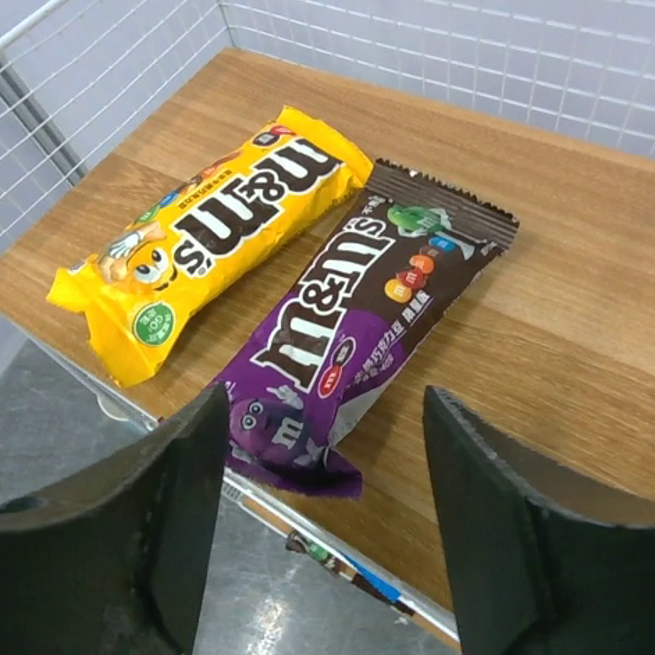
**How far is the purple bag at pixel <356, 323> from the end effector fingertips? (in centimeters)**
3.3 centimeters

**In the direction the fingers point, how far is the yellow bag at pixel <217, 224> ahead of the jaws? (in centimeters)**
8.0 centimeters

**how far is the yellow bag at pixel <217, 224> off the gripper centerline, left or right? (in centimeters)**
left by 4.1 centimeters

